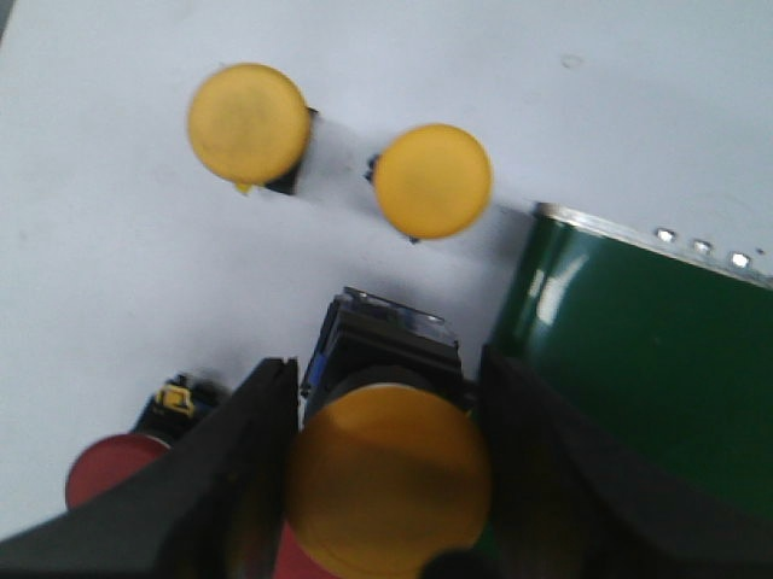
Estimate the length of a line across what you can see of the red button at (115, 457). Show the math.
Actual size ~ 3.2 cm
Opposite edges: (65, 487), (152, 437)
Apparent size = sqrt((152 - 65)**2 + (487 - 437)**2) = 100 px
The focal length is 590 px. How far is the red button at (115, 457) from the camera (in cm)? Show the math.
Distance from the camera = focal length * actual size / apparent size = 590 * 3.2 / 100 = 18.9 cm
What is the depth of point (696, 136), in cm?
26.8
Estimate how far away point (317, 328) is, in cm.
26.7
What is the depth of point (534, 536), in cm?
9.2
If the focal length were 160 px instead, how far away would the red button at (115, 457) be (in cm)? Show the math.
Distance from the camera = focal length * actual size / apparent size = 160 * 3.2 / 100 = 5.1 cm
